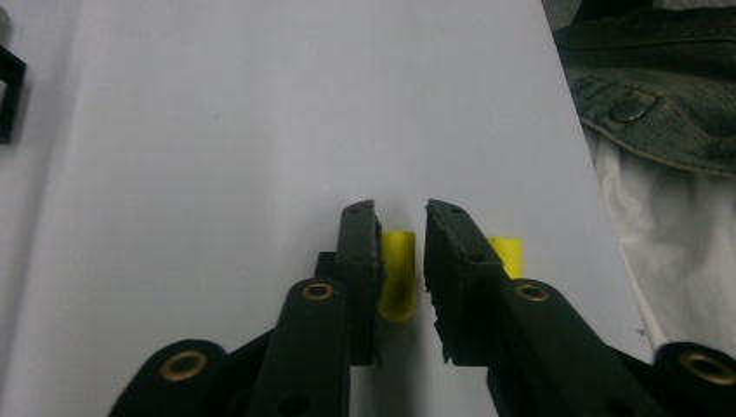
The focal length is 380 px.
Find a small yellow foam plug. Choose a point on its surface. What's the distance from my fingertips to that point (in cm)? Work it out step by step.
Where the fingertips would meet: at (400, 233), depth ≈ 11.4 cm
Small yellow foam plug: at (396, 303), depth ≈ 9.4 cm
Ahead = object depth − fingertip depth = 9.4 − 11.4 = -2.0 cm
Right of the fingertips ≈ -0.2 cm
Down from the fingertips ≈ 1.6 cm
Straight-line distance = √(ahead² + right² + down²) = √((-2.0)² + (-0.2)² + 1.6²) = 2.6 cm
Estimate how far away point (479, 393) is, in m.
0.109
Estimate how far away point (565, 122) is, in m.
0.141
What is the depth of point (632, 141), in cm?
23.5
